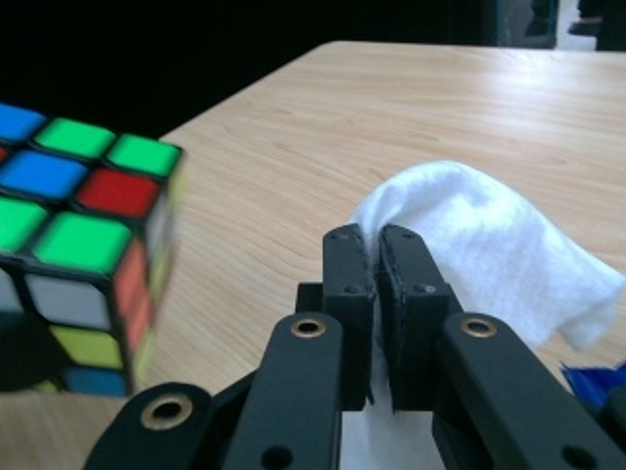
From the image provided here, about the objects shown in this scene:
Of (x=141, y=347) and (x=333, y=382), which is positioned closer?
(x=333, y=382)

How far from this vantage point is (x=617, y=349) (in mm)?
177

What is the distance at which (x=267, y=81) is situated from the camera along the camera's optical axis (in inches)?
21.86

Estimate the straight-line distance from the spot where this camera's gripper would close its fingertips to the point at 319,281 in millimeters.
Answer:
148

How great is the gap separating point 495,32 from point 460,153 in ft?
4.201

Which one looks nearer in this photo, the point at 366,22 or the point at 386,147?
the point at 386,147

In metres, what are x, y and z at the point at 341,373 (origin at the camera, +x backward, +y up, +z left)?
(-0.061, -0.020, -0.004)

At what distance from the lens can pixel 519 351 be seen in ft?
0.205

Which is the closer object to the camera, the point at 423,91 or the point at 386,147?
the point at 386,147

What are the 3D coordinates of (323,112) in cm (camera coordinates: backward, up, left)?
(-43.6, 12.6, -1.2)

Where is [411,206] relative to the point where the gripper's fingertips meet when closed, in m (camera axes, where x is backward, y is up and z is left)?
(-0.005, 0.014, -0.013)

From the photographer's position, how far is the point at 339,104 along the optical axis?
1.452 ft

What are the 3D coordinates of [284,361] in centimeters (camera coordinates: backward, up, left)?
(-6.1, -1.8, 0.4)

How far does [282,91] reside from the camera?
0.512 m

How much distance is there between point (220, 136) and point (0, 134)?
1.171 ft

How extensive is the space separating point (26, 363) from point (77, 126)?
0.065 m

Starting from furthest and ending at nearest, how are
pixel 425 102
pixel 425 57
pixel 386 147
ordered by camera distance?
pixel 425 57, pixel 425 102, pixel 386 147

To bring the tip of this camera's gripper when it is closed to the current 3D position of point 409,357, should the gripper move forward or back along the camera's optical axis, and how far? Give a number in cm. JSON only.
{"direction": "back", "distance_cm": 3.5}

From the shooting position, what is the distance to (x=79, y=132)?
0.399ft

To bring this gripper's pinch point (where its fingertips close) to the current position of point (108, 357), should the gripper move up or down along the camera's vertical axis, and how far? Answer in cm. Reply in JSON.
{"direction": "down", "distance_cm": 2.4}

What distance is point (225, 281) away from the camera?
28.1 cm

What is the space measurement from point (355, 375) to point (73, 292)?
0.063m

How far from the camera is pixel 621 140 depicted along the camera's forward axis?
0.281m

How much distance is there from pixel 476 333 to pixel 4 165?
4.42 inches

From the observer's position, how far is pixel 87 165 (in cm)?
11.3

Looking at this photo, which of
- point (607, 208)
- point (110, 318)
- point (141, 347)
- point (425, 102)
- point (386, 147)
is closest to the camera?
point (110, 318)

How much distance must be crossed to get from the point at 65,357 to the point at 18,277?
0.027 metres
